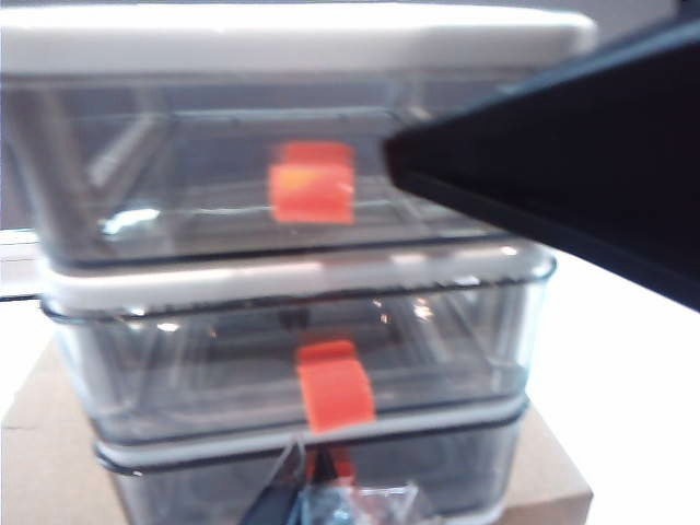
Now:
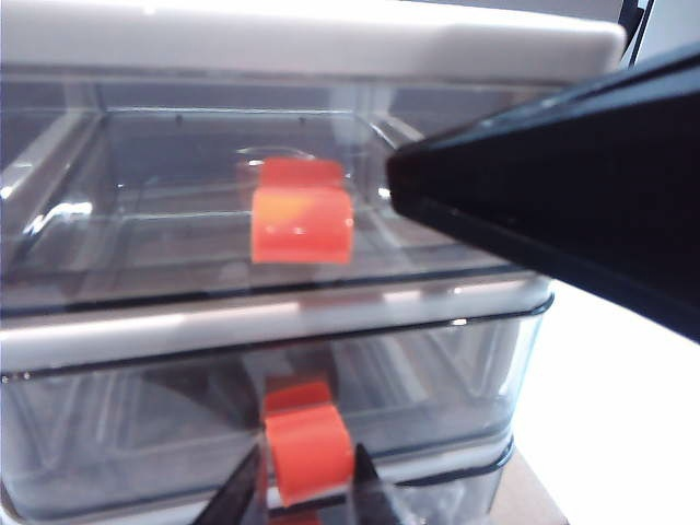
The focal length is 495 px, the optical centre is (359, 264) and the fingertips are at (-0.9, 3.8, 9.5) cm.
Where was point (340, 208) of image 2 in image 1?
[345, 177]
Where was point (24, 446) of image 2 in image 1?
[108, 383]
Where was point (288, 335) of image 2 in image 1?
[314, 289]
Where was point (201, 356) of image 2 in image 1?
[247, 309]
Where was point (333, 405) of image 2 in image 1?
[357, 358]
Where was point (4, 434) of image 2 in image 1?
[94, 372]
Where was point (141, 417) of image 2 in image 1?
[204, 365]
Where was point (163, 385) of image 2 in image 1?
[222, 340]
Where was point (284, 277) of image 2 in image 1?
[311, 240]
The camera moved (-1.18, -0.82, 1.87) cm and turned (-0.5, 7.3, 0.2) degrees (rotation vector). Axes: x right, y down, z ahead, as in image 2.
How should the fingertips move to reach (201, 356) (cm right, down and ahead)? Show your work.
Same point in image 1: (247, 309)
Lens distortion: small
Without the rotation = (247, 309) rotated by (0.5, -7.3, -0.2) degrees = (179, 307)
Shift in y = 307 - 356 = -49 px
Pixels from centre = 307 - 264 = 43 px
Depth = (focal length * move down - pixels from centre * move ahead) / shift = (495 * (-0.82) - 43 * 1.87) / (-49) = (-405.9 - 80.41) / (-49) = -486.31 / (-49) = 9.9 cm
Right of the camera = (x - centre x) * depth / focal length = (201 - 359) * 9.9 / 495 = -3.2 cm
Down from the camera = (y - centre y) * depth / focal length = (356 - 264) * 9.9 / 495 = 1.8 cm
From the fingertips = (right, down, depth) - fingertips = (-3.2, 1.8, 9.9) - (-0.9, 3.8, 9.5) = (-2.3, -2.0, 0.4) cm
Between the fingers? maybe
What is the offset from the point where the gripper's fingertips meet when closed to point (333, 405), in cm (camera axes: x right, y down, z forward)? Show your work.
Same point in image 1: (357, 358)
Lens distortion: small
Without the rotation = (357, 358) rotated by (0.5, -7.3, -0.2) degrees = (294, 354)
Shift in y = 354 - 405 = -51 px
Pixels from centre = 354 - 264 = 90 px
Depth = (focal length * move down - pixels from centre * move ahead) / shift = (495 * (-0.82) - 90 * 1.87) / (-51) = (-405.9 - 168.3) / (-51) = -574.2 / (-51) = 11.3 cm
Right of the camera = (x - centre x) * depth / focal length = (333 - 359) * 11.3 / 495 = -0.6 cm
Down from the camera = (y - centre y) * depth / focal length = (405 - 264) * 11.3 / 495 = 3.2 cm
From the fingertips = (right, down, depth) - fingertips = (-0.6, 3.2, 11.3) - (-0.9, 3.8, 9.5) = (0.3, -0.6, 1.8) cm
Between the fingers? no
